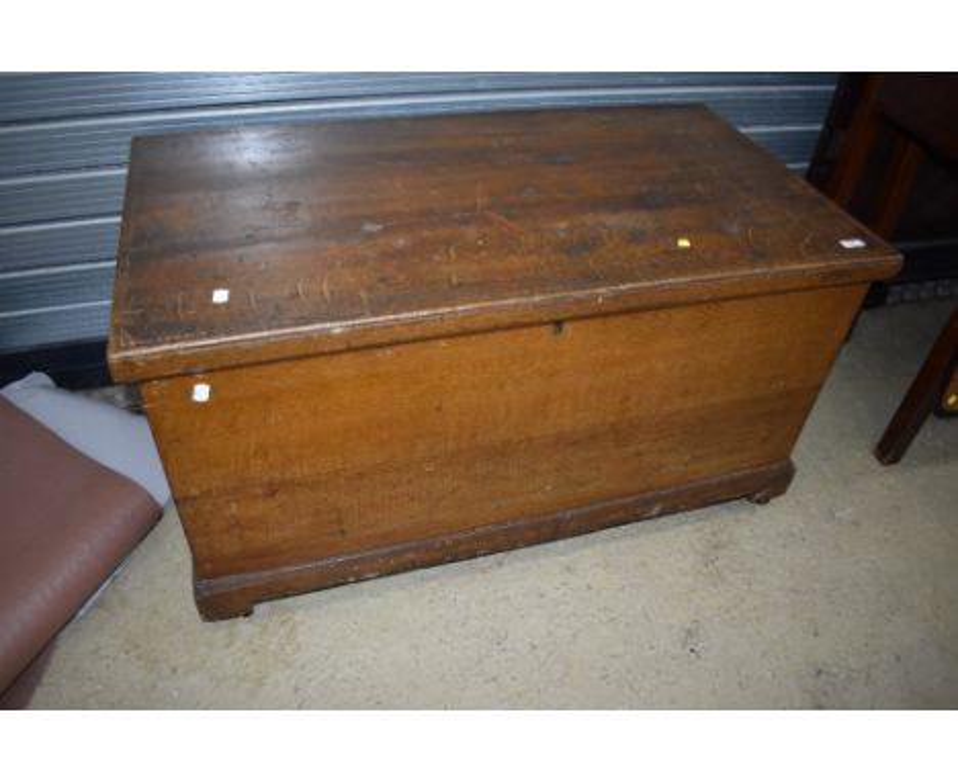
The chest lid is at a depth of 1.3 metres.
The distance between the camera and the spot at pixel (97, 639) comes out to 1.4 metres.
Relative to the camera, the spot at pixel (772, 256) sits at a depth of 1.3 metres.
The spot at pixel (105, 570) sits 1.4 metres from the camera.
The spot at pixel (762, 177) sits 1.4 metres from the camera.
